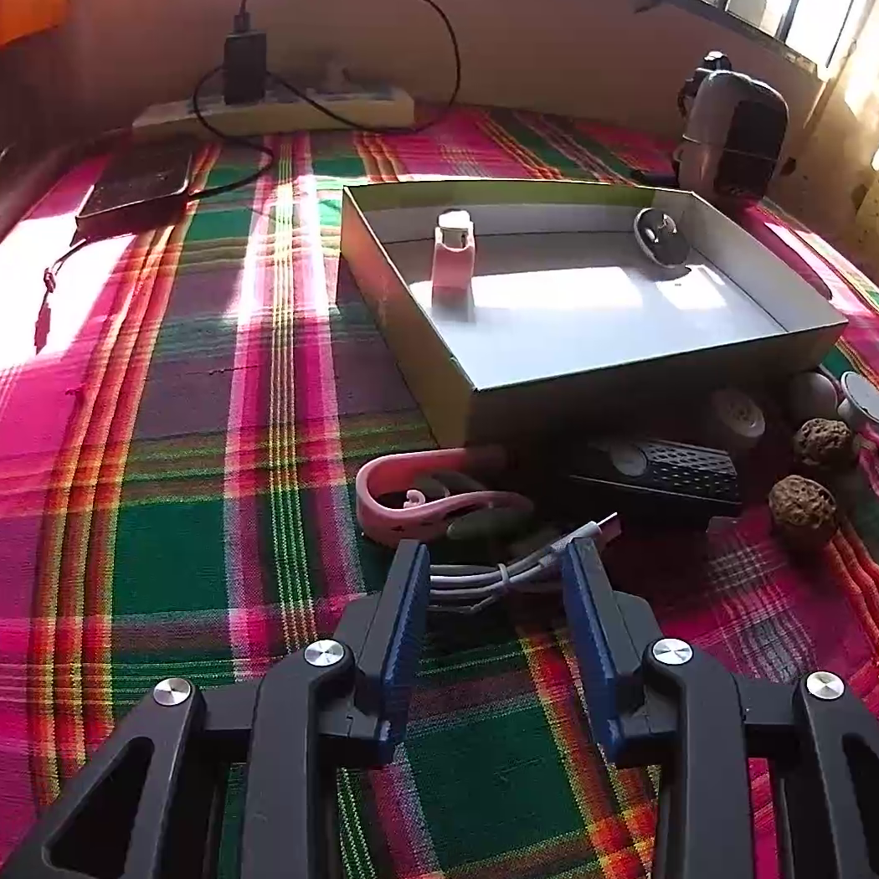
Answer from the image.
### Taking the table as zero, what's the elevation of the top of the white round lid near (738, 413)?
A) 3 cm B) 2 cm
B

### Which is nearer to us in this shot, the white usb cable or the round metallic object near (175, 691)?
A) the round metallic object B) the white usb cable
A

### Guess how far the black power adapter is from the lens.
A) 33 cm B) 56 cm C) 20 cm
A

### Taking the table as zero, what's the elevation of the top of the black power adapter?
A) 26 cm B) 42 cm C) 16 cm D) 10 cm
D

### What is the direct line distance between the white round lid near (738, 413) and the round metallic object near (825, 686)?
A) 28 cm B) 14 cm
B

